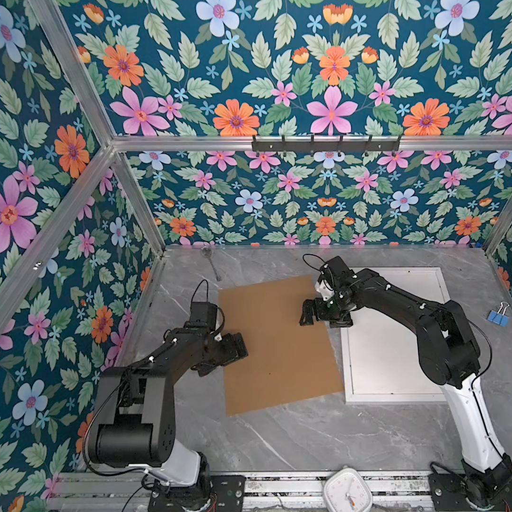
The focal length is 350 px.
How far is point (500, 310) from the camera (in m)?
1.018
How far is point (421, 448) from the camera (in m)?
0.816
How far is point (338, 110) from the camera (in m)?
0.890
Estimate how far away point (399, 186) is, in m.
1.075
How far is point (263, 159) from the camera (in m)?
1.003
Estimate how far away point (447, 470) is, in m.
0.764
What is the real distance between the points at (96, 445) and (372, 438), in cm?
59.7
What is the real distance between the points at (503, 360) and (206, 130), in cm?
102.9
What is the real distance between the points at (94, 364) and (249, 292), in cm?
46.9
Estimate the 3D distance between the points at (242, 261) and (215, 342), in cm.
43.4
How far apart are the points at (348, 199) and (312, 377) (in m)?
0.565
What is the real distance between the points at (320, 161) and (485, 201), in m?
0.554
